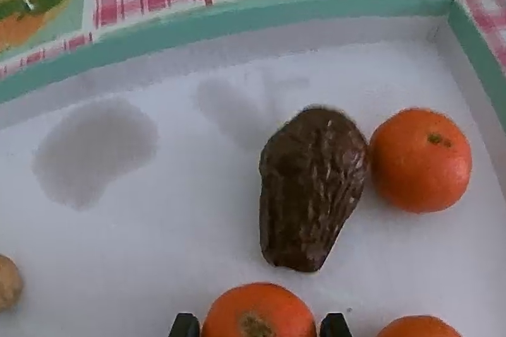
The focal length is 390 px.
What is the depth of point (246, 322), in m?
0.11
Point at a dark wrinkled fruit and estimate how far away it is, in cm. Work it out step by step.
Position in the image: (313, 166)
Opposite edges: (282, 266), (331, 109)
Apparent size = sqrt((331 - 282)^2 + (266 - 109)^2) = 164 px
Physical size ≈ 5.4 cm
Distance = focal length * physical size / apparent size = 390 * 5.4 / 164 = 12.8 cm
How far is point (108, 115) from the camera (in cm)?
15.9
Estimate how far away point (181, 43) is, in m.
0.15
